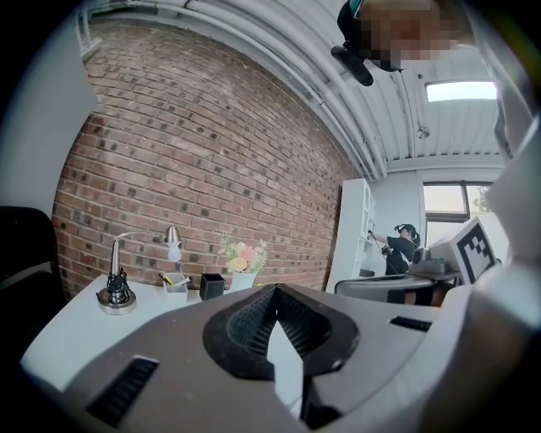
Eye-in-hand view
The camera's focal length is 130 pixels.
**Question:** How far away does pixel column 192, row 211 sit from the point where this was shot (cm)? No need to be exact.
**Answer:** 56 cm

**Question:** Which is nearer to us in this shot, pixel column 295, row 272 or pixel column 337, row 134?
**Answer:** Pixel column 295, row 272

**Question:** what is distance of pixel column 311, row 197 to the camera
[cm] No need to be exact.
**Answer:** 111 cm

